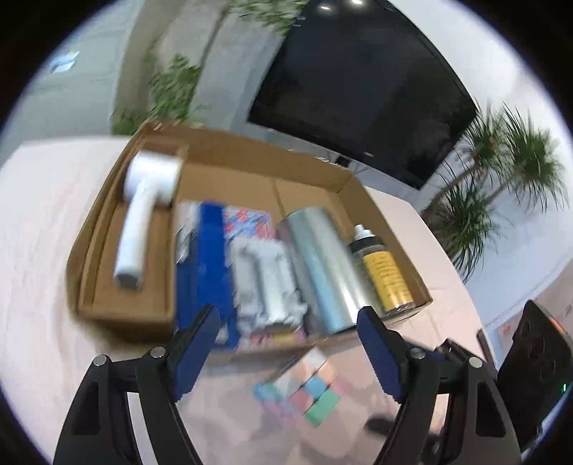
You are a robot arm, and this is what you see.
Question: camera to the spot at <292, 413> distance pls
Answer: 14.5 cm

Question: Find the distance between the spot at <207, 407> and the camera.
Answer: 16.4 cm

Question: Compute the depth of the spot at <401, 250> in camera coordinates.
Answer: 37.1 cm

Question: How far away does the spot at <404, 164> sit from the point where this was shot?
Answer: 96.0 cm

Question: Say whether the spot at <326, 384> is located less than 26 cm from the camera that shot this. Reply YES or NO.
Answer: YES

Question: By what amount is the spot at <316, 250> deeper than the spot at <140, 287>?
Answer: 9.8 cm

